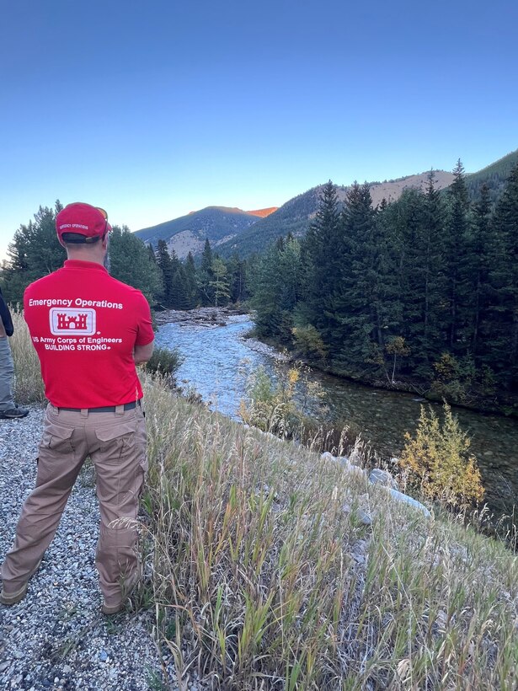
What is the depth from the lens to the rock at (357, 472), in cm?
437.9
